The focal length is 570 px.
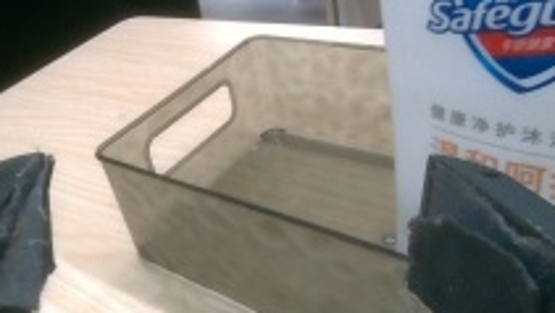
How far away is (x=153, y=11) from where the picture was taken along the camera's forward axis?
161.1 cm

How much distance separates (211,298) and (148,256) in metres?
0.05

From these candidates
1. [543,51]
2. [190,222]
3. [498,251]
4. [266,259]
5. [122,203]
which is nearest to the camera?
[498,251]

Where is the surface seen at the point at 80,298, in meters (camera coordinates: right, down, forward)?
(-0.114, 0.083, 0.319)

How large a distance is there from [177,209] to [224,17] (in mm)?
2217

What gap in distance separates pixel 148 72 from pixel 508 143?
1.472 ft

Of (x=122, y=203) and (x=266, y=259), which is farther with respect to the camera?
(x=122, y=203)

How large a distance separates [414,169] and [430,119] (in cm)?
2.3

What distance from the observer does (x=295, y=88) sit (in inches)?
16.09

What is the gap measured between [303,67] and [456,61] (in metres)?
0.24

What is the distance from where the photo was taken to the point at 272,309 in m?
0.28

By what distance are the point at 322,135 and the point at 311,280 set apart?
0.596 ft

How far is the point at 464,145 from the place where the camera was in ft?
0.58

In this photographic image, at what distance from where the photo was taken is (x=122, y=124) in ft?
1.58

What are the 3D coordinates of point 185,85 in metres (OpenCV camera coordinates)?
(-0.058, -0.044, 0.350)

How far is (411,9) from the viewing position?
0.552 ft

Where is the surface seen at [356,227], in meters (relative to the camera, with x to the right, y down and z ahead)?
(0.043, 0.041, 0.341)

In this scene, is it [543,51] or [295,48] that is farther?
[295,48]

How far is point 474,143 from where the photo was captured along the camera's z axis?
0.571 ft

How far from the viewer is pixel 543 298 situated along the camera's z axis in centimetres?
7.6

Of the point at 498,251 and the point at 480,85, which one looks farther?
the point at 480,85

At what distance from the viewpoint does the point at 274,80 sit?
1.350ft

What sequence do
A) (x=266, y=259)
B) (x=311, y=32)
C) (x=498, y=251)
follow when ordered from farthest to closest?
1. (x=311, y=32)
2. (x=266, y=259)
3. (x=498, y=251)
